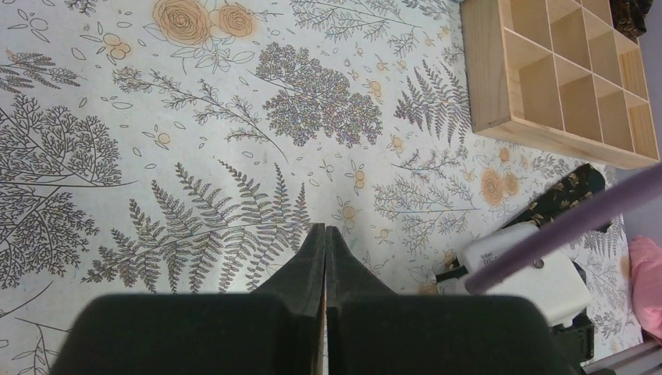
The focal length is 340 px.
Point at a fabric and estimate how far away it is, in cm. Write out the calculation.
Position in the image: (644, 250)
Edge pixels: (645, 237), (645, 329)
Size in pixels = 329 - 237 = 92 px
Physical size ≈ 15.2 cm
Distance from the camera = focal length * physical size / size in pixels = 340 * 15.2 / 92 = 56.2 cm
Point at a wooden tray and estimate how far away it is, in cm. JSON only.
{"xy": [561, 68], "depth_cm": 46.7}
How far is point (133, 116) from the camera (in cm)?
22.0
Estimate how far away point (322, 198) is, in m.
0.28
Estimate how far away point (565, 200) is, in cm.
48.5
